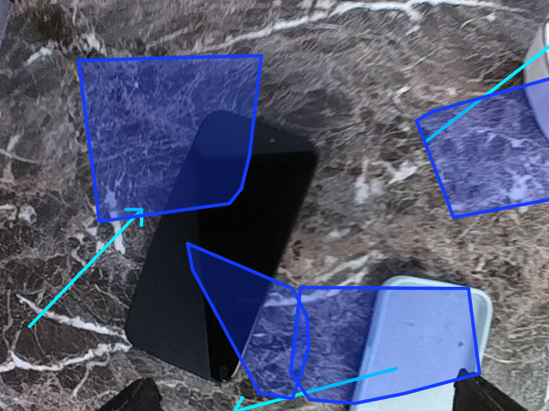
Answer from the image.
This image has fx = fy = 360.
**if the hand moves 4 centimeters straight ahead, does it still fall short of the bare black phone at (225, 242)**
yes

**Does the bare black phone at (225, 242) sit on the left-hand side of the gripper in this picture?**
yes

